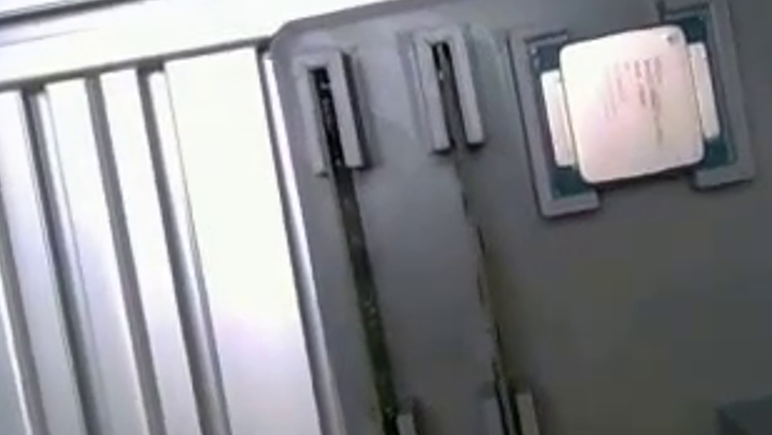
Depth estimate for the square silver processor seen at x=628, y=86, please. about 0.288 m
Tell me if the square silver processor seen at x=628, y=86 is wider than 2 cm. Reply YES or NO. YES
